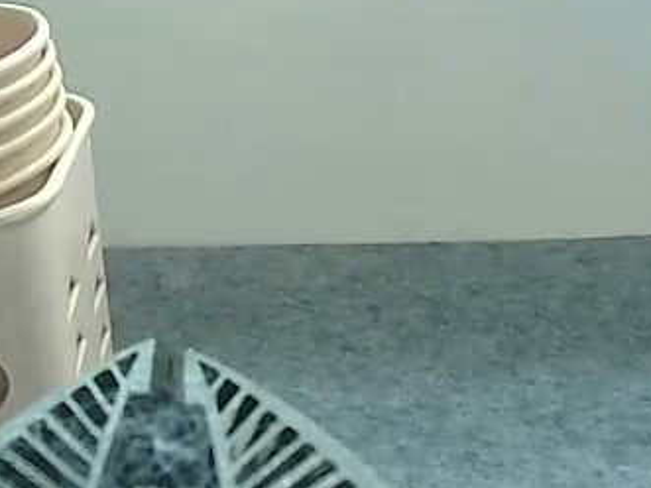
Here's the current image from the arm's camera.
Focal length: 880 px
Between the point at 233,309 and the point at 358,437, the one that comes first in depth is the point at 358,437.
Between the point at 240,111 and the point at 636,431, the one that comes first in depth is the point at 636,431.
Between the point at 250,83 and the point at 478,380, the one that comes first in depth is the point at 478,380.
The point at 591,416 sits 36.7 cm from the camera.
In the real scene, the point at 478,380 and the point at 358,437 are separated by 6.4 cm, point to point.
